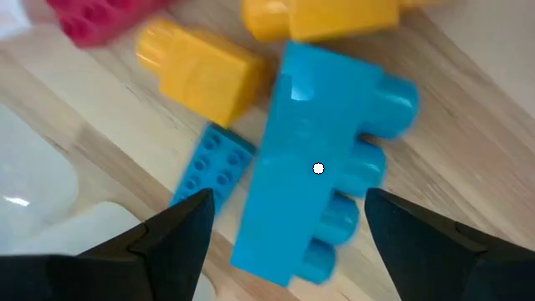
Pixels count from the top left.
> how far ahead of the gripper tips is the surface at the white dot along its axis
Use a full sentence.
The remaining forward travel before the fingers are even with the surface at the white dot is 0.015 m.
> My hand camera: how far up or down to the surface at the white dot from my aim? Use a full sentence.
In tool coordinates, the vertical delta from the gripper's pointing axis to the surface at the white dot is 0.007 m up.
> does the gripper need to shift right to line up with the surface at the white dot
yes
